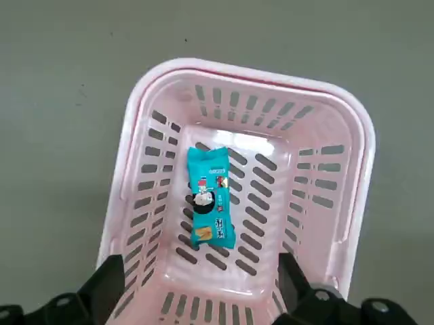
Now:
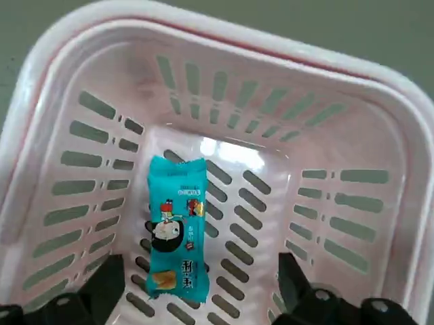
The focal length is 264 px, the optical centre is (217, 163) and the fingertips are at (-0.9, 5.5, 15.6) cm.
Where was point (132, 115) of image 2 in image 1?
[175, 120]
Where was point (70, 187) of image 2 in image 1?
[147, 168]
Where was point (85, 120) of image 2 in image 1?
[154, 126]
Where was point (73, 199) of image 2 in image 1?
[148, 176]
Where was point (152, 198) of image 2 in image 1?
[191, 177]
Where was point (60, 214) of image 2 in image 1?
[143, 185]
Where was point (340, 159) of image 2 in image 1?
[319, 140]
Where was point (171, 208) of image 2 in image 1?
[205, 183]
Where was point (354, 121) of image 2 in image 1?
[321, 115]
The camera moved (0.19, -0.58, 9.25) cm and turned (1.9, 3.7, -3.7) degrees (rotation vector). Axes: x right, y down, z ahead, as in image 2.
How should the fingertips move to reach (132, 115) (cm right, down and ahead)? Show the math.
Same point in image 1: (175, 120)
Lens distortion: small
Corrected for the turn = (175, 120) rotated by (-1.9, -3.7, 3.7) degrees = (160, 125)
Disparity in x = 160 - 132 = 28 px
Pixels from centre = 160 - 217 = -57 px
Depth = (focal length · move right - pixels from centre · move ahead) / disparity = (264 · 0.19 - (-57) · 9.25) / 28 = (50.16 - (-527.25)) / 28 = 577.41 / 28 = 20.6 cm
Right of the camera = (x - centre x) · depth / focal length = (132 - 217) · 20.6 / 264 = -6.6 cm
Down from the camera = (y - centre y) · depth / focal length = (115 - 163) · 20.6 / 264 = -3.7 cm
Offset = (right, down, depth) - fingertips = (-6.6, -3.7, 20.6) - (-0.9, 5.5, 15.6) = (-5.7, -9.2, 5.0) cm
Between the fingers? no
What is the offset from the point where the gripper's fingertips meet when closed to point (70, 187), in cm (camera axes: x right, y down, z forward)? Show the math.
Same point in image 1: (147, 168)
Lens distortion: small
Corrected for the turn = (147, 168) rotated by (-1.9, -3.7, 3.7) degrees = (128, 172)
Disparity in x = 128 - 70 = 58 px
Pixels from centre = 128 - 217 = -89 px
Depth = (focal length · move right - pixels from centre · move ahead) / disparity = (264 · 0.19 - (-89) · 9.25) / 58 = (50.16 - (-823.25)) / 58 = 873.41 / 58 = 15.1 cm
Right of the camera = (x - centre x) · depth / focal length = (70 - 217) · 15.1 / 264 = -8.4 cm
Down from the camera = (y - centre y) · depth / focal length = (187 - 163) · 15.1 / 264 = 1.4 cm
Offset = (right, down, depth) - fingertips = (-8.4, 1.4, 15.1) - (-0.9, 5.5, 15.6) = (-7.5, -4.1, -0.5) cm
Between the fingers? no
